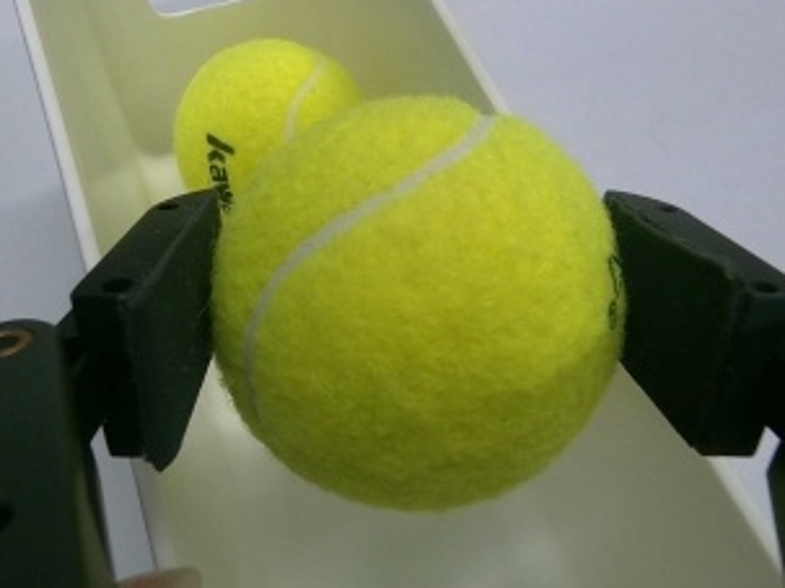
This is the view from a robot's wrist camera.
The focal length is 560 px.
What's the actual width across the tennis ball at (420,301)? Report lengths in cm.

approximately 6.5 centimetres

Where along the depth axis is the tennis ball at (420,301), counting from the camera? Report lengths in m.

approximately 0.075 metres

